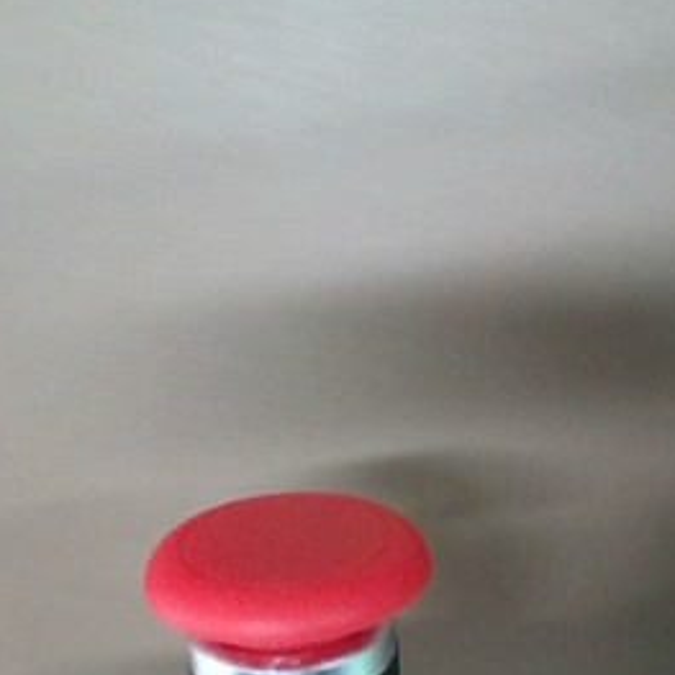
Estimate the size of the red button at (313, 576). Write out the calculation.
Physical size ≈ 3.7 cm
Opposite edges: (147, 576), (427, 576)
Apparent size = 427 - 147 = 280 px
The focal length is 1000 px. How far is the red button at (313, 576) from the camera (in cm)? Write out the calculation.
Depth = focal length × physical size / apparent size = 1000 × 3.7 / 280 = 13.2 cm
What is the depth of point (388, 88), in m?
0.184
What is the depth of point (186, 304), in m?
0.200
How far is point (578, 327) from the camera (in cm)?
19.3
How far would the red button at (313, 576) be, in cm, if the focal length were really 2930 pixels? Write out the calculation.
Depth = focal length × physical size / apparent size = 2930 × 3.7 / 280 = 38.7 cm
